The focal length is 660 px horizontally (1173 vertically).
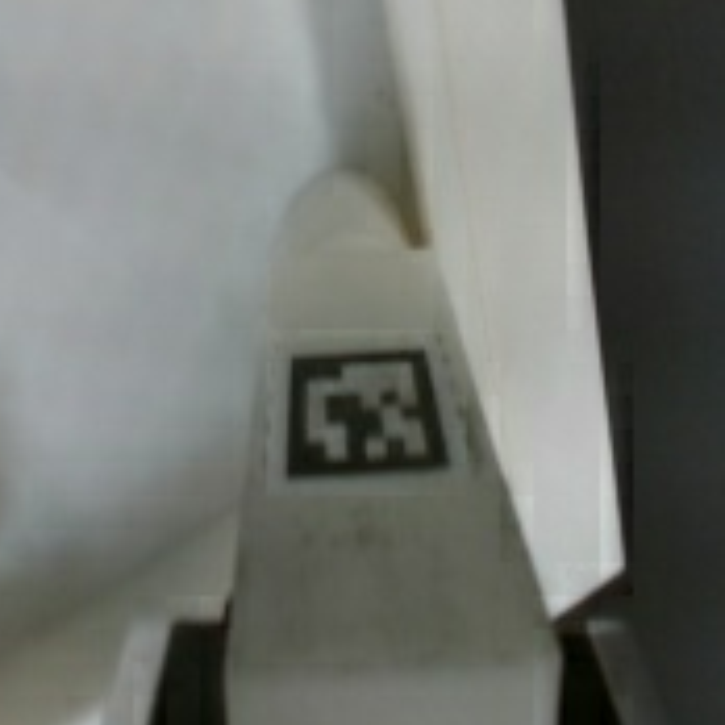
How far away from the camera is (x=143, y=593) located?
0.156 m

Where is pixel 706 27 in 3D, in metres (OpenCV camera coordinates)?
(0.076, -0.042, 0.147)

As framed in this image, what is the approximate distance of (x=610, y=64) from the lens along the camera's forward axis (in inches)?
5.79

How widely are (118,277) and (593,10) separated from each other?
109 millimetres

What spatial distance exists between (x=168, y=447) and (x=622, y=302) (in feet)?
0.360

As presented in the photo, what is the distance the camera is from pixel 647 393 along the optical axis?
0.167m

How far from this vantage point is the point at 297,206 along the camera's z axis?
140mm

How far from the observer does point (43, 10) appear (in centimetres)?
12.8

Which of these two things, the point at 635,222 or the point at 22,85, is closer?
the point at 22,85

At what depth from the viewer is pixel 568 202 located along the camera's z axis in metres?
0.124

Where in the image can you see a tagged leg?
(368,427)

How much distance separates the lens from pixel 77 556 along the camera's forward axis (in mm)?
157

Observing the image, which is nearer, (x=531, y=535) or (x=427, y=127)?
(x=427, y=127)

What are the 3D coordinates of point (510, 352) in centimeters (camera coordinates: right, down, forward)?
(2.9, -0.1, 13.0)

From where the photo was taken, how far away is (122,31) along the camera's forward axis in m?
0.131

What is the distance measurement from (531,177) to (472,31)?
19 mm

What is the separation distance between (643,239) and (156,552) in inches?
4.86

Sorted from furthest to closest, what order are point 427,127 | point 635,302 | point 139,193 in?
point 635,302, point 139,193, point 427,127
